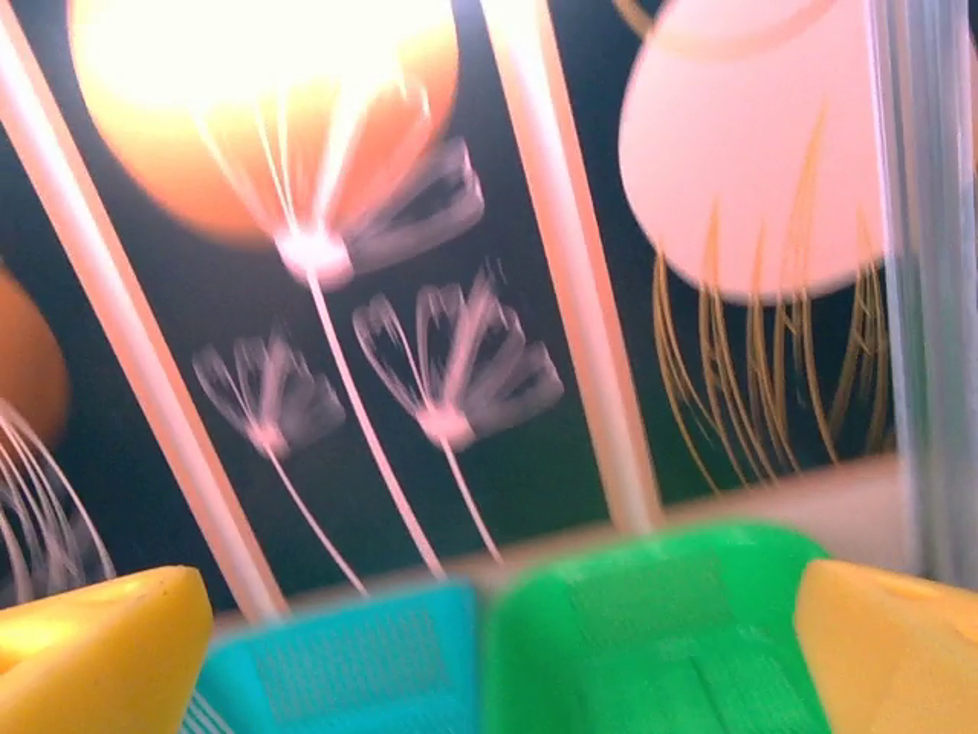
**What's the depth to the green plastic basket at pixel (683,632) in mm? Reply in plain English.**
Somewhere near 518 mm.

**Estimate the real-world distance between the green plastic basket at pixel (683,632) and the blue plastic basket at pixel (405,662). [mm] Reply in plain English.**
Approximately 246 mm.

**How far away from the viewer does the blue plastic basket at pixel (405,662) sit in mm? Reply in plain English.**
536 mm from the camera.

